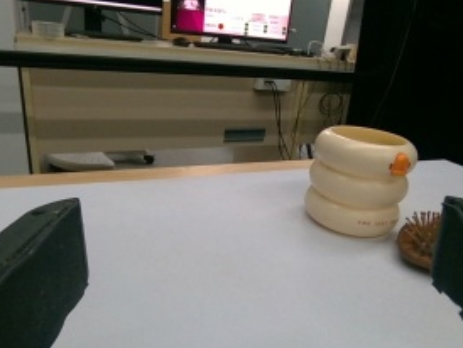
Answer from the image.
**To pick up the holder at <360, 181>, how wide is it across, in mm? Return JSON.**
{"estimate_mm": 97}

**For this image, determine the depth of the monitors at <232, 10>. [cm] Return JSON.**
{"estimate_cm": 178.6}

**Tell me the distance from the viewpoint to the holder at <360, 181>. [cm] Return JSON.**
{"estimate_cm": 35.8}

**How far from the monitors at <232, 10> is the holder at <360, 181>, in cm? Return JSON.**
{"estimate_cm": 167.1}

